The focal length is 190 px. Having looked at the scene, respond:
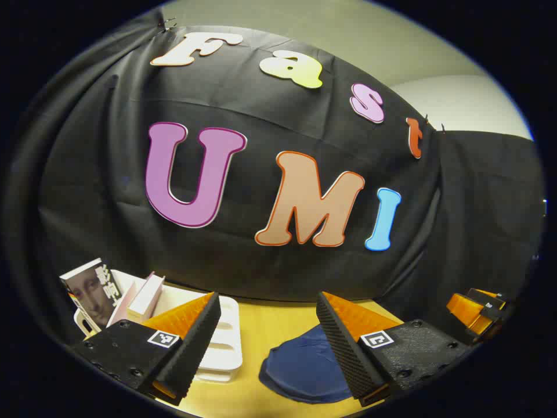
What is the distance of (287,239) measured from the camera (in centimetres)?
56.4

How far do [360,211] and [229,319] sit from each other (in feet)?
1.818

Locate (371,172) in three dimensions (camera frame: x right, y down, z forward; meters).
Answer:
(0.328, -0.146, 0.589)

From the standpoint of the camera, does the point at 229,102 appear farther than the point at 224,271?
No

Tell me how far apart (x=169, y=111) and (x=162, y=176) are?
0.226 metres

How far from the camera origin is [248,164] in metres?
0.487

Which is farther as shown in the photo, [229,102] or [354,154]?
[354,154]

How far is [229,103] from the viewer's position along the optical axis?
1.445ft

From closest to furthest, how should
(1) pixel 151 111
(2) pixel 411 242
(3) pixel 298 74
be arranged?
(1) pixel 151 111
(3) pixel 298 74
(2) pixel 411 242

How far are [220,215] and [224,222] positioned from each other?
0.024 metres

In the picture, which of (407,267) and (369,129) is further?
(407,267)

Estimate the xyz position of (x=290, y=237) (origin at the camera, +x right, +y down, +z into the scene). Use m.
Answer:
(0.039, 0.099, 0.568)

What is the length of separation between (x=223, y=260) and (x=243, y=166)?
1.082 feet

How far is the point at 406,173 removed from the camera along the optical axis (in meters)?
0.635

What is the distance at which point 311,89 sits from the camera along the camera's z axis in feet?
1.602

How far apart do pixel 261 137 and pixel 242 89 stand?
19.5 cm

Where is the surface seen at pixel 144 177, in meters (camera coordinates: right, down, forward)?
(-0.386, -0.105, 0.431)

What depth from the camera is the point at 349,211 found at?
593 millimetres

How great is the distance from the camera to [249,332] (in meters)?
0.460

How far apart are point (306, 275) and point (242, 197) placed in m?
0.395

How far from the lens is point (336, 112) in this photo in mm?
518

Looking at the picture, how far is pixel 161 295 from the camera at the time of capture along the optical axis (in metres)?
0.344

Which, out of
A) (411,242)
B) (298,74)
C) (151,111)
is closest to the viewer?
(151,111)
